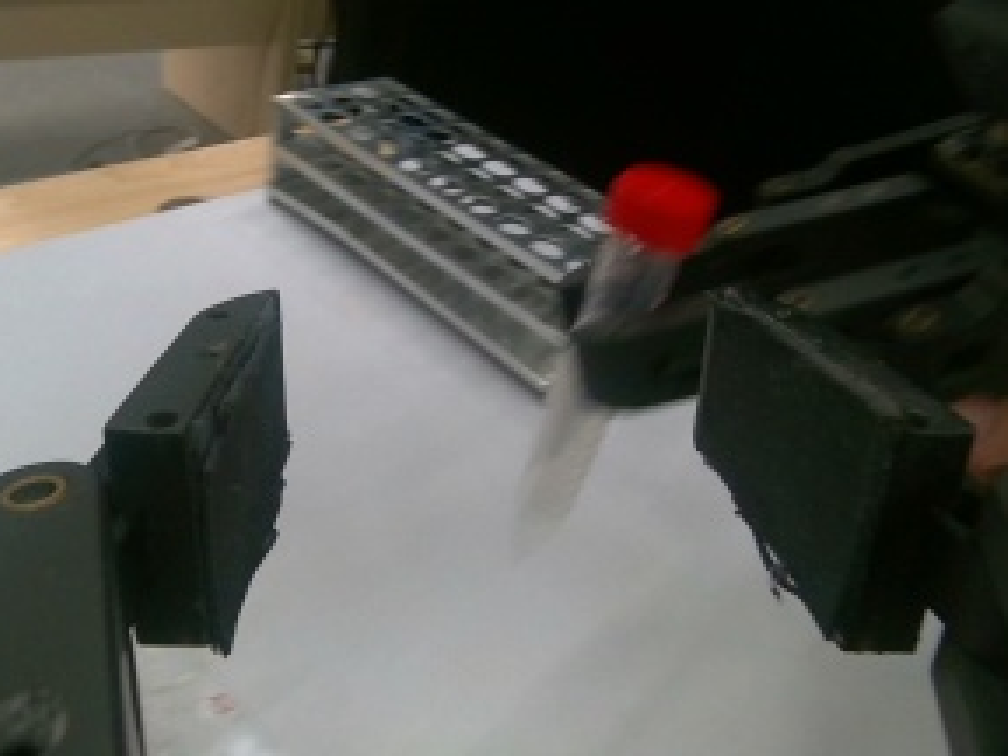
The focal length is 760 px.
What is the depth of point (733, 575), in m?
0.332
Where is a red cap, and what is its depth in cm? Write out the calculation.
Pixel: (659, 197)
Edge pixels: (609, 189), (709, 223)
Size in the image = √((709 − 609)² + (223 − 189)²) = 106 px
Actual size ≈ 2.2 cm
Depth = focal length × actual size ÷ size in the image = 760 × 2.2 ÷ 106 = 15.8 cm
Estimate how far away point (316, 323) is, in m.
0.416
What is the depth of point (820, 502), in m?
0.079
